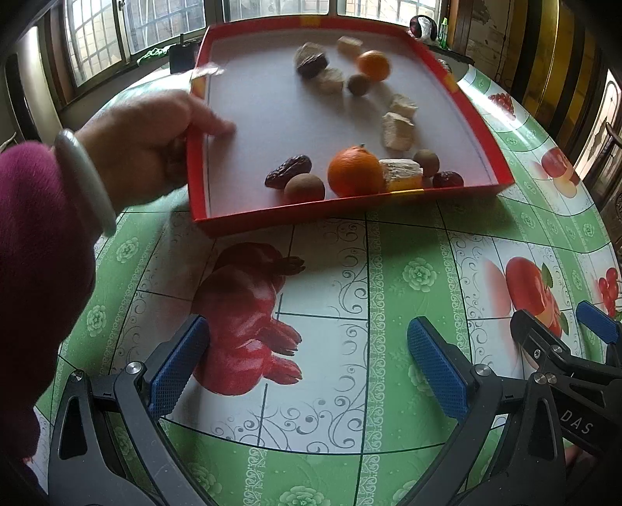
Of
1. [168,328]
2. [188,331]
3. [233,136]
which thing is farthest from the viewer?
[233,136]

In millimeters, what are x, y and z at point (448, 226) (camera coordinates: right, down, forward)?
(105, -21, 156)

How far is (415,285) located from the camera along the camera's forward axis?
0.422 feet

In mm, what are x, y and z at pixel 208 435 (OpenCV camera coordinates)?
(-46, 84, 81)

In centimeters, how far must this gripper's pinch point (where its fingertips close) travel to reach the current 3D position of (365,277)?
3.9

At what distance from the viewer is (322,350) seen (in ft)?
0.357

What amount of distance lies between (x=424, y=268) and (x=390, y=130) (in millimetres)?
112

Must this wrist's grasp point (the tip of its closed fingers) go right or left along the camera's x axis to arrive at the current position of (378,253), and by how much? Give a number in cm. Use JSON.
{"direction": "right", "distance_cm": 4.3}

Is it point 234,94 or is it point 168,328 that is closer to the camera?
point 168,328

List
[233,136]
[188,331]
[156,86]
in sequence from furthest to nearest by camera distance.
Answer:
[156,86]
[233,136]
[188,331]

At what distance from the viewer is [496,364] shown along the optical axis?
0.097m

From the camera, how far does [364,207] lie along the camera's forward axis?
0.153 metres

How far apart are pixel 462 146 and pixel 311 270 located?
0.197 meters

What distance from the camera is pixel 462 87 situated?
0.376 m

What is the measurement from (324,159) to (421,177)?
0.228ft

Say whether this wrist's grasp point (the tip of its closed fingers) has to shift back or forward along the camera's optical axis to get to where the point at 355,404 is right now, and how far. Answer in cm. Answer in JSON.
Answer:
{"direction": "back", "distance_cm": 3.7}

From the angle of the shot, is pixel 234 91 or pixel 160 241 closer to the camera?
pixel 160 241

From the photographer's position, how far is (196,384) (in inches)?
3.77

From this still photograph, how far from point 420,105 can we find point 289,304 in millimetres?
231

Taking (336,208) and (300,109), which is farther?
(300,109)

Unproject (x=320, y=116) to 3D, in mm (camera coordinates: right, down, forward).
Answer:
(11, -114, 176)

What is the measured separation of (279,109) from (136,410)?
0.212m

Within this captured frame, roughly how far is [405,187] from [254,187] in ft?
0.329

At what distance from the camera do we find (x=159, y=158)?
0.378ft

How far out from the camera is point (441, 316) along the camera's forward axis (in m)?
0.117

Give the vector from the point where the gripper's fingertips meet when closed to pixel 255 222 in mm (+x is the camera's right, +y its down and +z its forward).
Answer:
(-31, -54, 9)

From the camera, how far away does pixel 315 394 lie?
96mm
